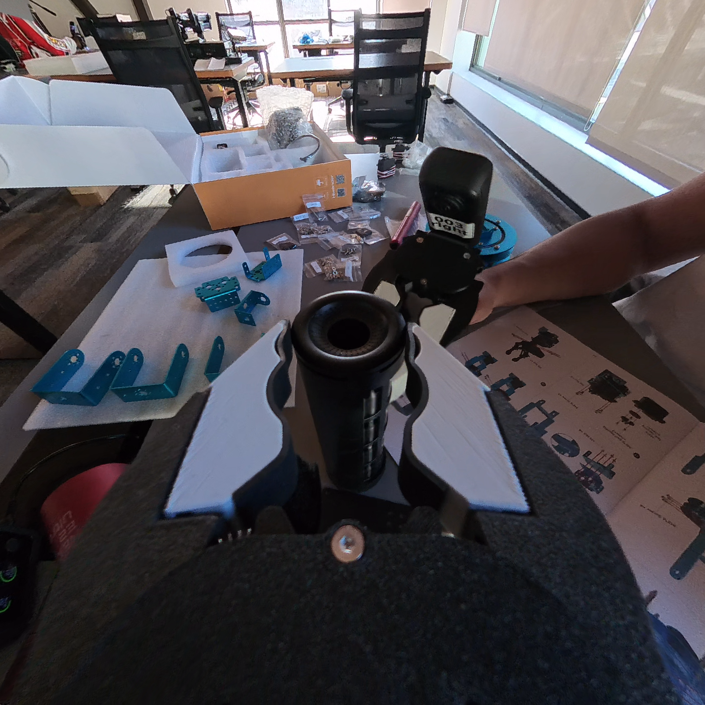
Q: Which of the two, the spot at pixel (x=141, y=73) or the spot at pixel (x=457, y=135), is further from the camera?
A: spot at pixel (x=457, y=135)
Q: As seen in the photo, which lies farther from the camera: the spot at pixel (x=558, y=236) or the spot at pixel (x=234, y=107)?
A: spot at pixel (x=234, y=107)
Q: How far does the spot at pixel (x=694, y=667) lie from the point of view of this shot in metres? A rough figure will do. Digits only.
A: 0.18
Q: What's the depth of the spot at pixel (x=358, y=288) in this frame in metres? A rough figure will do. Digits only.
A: 0.45
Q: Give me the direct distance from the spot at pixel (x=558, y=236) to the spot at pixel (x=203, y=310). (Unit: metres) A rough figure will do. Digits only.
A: 0.49
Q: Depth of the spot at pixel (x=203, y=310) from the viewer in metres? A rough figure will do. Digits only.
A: 0.42
